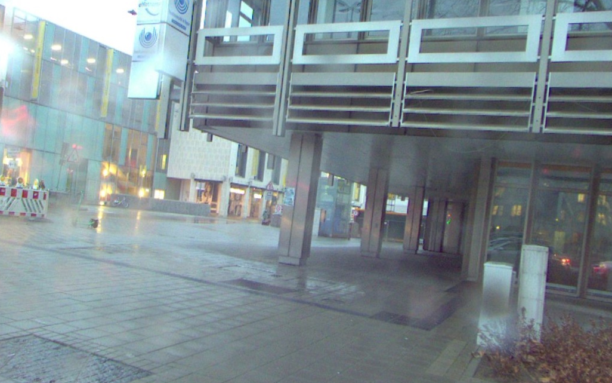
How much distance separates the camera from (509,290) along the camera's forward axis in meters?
7.78

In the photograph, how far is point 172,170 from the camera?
7814 cm

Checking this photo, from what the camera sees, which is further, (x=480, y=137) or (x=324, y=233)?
(x=324, y=233)

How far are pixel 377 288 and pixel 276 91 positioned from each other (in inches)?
204

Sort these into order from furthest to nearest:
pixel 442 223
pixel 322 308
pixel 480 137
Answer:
pixel 442 223
pixel 480 137
pixel 322 308

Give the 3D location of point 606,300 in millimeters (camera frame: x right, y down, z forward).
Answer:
(6789, 2420, 14507)

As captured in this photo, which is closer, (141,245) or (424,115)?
(424,115)

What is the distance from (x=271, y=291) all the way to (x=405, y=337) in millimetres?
2922

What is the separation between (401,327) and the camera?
8.32 metres

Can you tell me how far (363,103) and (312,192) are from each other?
2.36 meters

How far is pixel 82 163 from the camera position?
23.9m

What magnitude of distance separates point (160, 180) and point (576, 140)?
6987 cm

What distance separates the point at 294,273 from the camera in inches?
540

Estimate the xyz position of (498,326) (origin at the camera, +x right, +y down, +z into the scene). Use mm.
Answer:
(2390, 1638, 7753)

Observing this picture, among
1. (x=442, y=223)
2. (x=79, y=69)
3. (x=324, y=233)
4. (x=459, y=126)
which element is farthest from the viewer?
(x=79, y=69)

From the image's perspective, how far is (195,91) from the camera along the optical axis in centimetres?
1385

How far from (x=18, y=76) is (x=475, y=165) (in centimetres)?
5236

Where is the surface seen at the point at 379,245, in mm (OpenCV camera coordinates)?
(2495, 1819, 21153)

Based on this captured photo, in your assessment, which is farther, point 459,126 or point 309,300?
point 459,126

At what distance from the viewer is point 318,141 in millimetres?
14406

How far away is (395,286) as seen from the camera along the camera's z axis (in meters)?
12.8

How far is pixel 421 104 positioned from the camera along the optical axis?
12639 millimetres

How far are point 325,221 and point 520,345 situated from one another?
120ft
